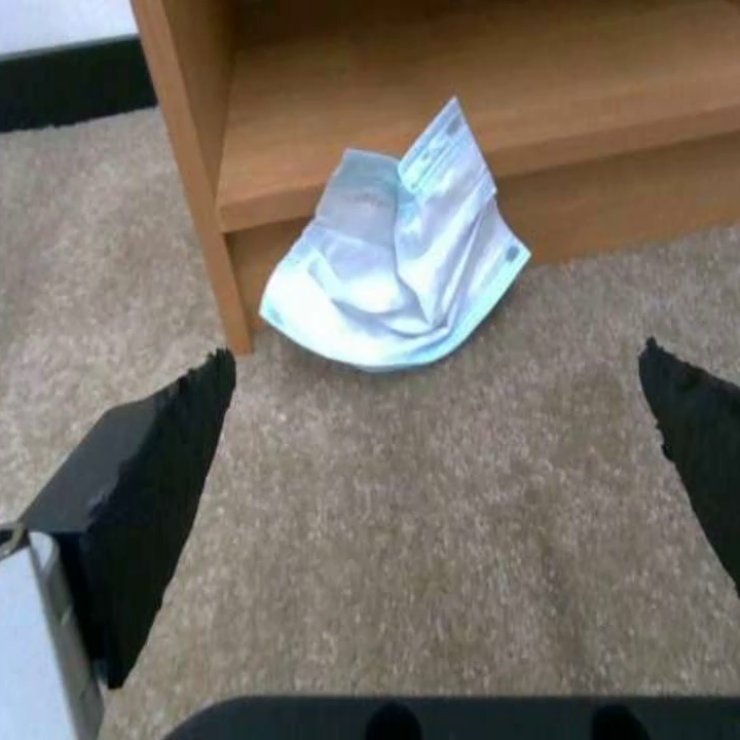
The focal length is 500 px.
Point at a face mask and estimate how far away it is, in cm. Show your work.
Position in the image: (408, 253)
Opposite edges: (263, 318), (496, 205)
Span in the image = √((496 - 263)² + (318 - 205)²) = 259 px
Actual span ≈ 13.4 cm
Depth = focal length × actual span / span in the image = 500 × 13.4 / 259 = 25.9 cm
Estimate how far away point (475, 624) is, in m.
0.20
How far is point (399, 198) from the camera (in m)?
0.26
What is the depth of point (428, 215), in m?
0.26
